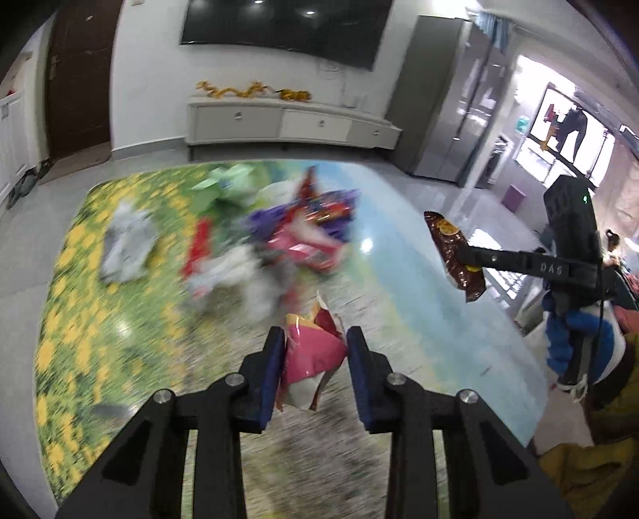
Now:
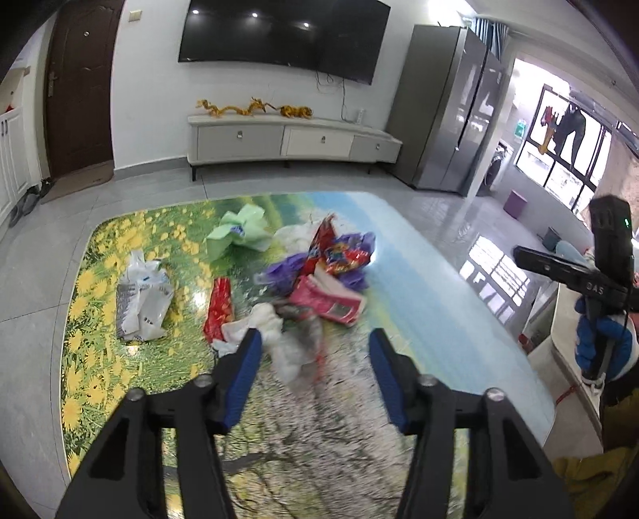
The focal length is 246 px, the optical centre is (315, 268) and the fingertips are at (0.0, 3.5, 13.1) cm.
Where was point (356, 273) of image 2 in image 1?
[337, 225]
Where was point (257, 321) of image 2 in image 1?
[233, 261]
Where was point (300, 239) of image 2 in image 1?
[285, 194]
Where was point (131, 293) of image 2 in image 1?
[116, 237]
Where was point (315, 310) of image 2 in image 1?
[292, 256]
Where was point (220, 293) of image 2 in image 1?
[200, 235]
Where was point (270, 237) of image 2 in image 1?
[256, 193]
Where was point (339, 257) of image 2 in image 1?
[320, 206]
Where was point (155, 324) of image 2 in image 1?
[135, 264]
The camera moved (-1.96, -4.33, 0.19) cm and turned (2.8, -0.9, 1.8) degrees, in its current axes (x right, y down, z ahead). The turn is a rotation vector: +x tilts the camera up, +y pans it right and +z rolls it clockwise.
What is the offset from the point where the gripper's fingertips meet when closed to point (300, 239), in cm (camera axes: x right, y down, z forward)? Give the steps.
Same point in image 1: (285, 194)
Lens distortion: too large to triangulate
Depth by eye ≈ 30.8 cm
Right of the camera = (x − centre x) × depth / focal length = (300 − 315) × 30.8 / 246 = -1.9 cm
Down from the camera = (y − centre y) × depth / focal length = (239 − 268) × 30.8 / 246 = -3.6 cm
From the fingertips = (right, down, depth) − fingertips = (-1.9, -3.6, 30.8) − (0.0, 3.5, 13.1) = (-1.9, -7.1, 17.7) cm
Would closing now pinch that exact spot? no
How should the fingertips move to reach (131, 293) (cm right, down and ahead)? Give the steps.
Same point in image 1: (116, 237)
Lens distortion: too large to triangulate
Depth by eye ≈ 19.6 cm
Right of the camera ≈ -18.7 cm
Down from the camera ≈ 2.5 cm
From the fingertips = (right, down, depth) − fingertips = (-18.7, 2.5, 19.6) − (0.0, 3.5, 13.1) = (-18.7, -1.0, 6.5) cm
Would closing now pinch that exact spot? no
